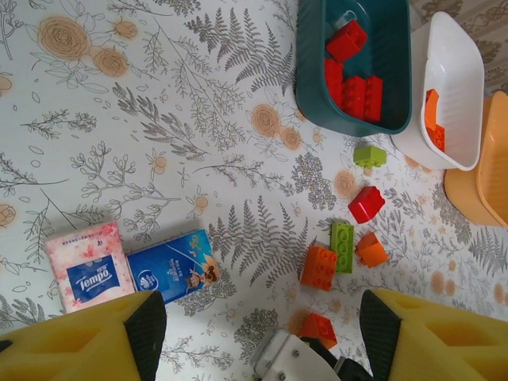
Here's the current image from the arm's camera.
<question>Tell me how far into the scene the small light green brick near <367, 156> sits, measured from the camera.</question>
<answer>16.6 in.</answer>
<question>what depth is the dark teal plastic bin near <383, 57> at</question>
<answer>18.2 in.</answer>
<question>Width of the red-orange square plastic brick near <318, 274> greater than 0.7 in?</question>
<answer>Yep.</answer>
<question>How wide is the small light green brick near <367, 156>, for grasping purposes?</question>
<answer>1.7 in.</answer>
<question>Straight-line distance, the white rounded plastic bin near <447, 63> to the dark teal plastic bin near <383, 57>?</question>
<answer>7.8 in.</answer>
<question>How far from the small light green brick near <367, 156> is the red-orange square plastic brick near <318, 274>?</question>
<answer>6.9 in.</answer>
